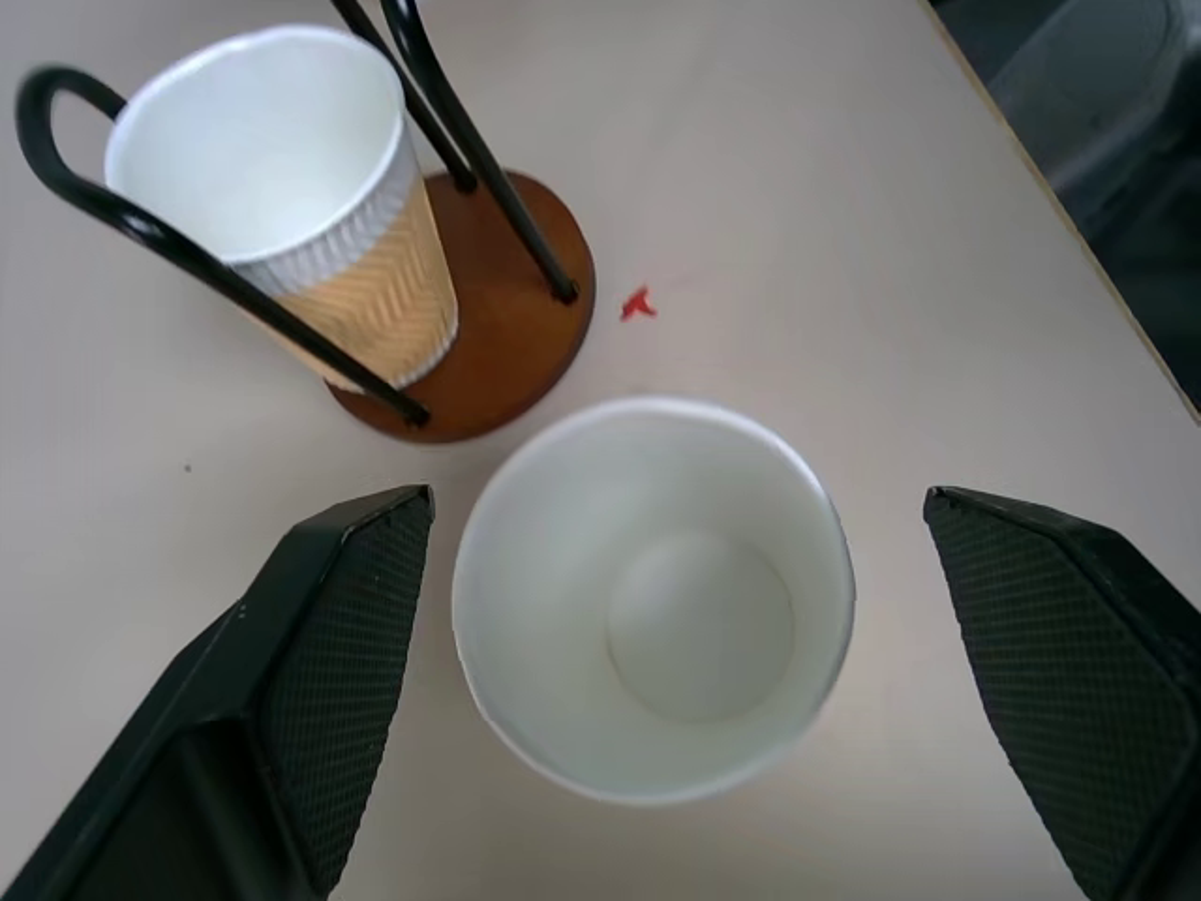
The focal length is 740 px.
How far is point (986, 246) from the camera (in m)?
0.229
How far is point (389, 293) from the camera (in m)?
0.193
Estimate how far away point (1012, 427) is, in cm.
21.1
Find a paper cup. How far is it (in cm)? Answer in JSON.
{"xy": [652, 601], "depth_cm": 21.8}
